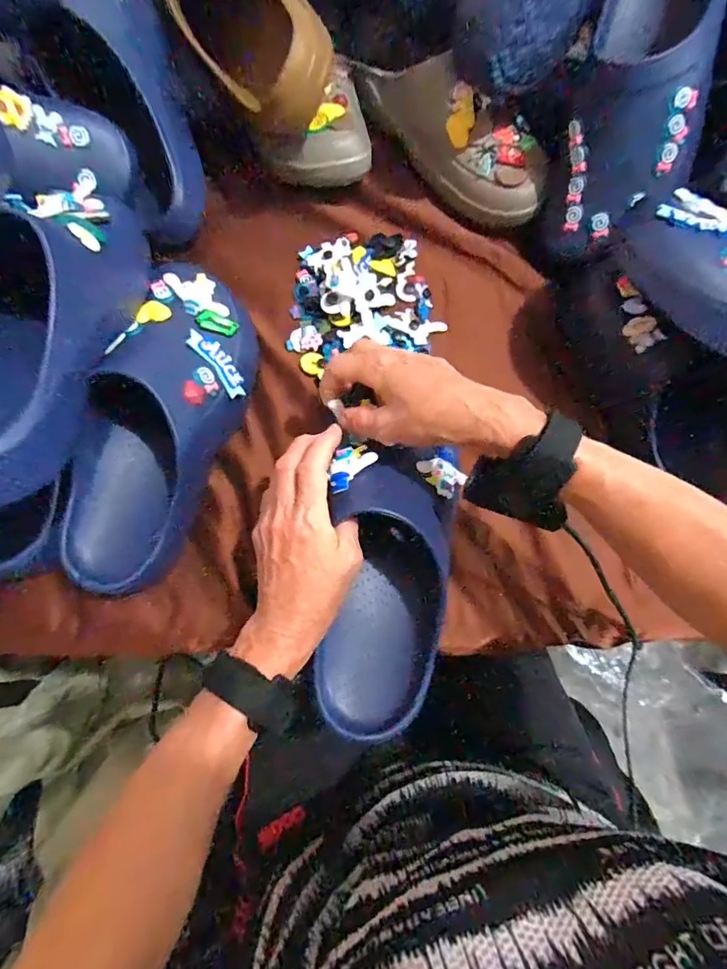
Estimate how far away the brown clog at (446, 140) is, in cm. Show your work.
Edge pixels: (351, 60), (519, 226)
Physical span ≈ 24.7 cm
Span in the image = √((519 - 351)² + (226 - 60)²) = 236 px
Focal length ≈ 470 px
Depth = focal length × physical span / span in the image = 470 × 24.7 / 236 = 49.2 cm
